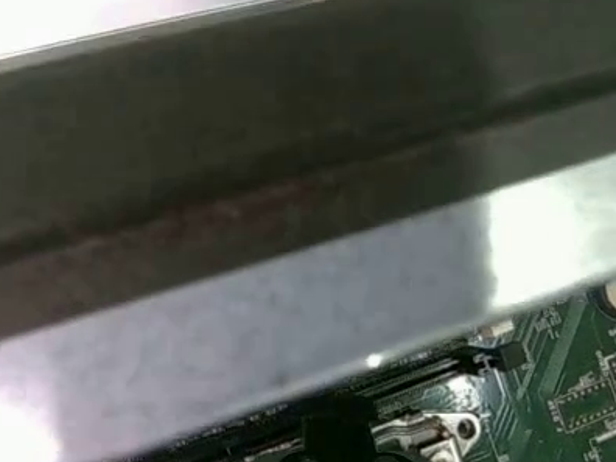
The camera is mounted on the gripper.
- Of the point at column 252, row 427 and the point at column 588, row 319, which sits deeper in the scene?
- The point at column 588, row 319
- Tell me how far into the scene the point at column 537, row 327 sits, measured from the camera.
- About 19.6 cm
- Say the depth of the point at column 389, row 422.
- About 18.0 cm
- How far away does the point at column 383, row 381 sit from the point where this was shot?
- About 17.9 cm
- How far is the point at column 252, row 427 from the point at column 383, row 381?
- About 3.9 cm
